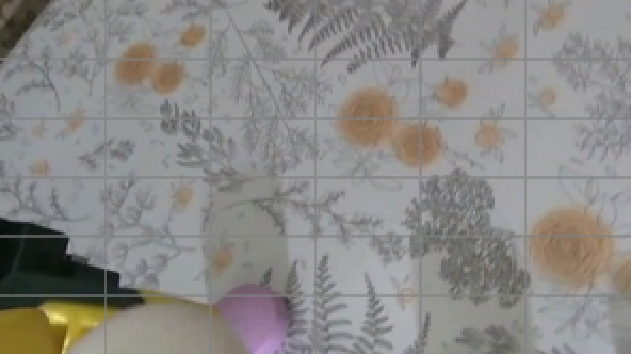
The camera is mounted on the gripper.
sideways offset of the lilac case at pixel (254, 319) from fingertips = left: 4.7 centimetres
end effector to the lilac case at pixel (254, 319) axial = 20.0 centimetres
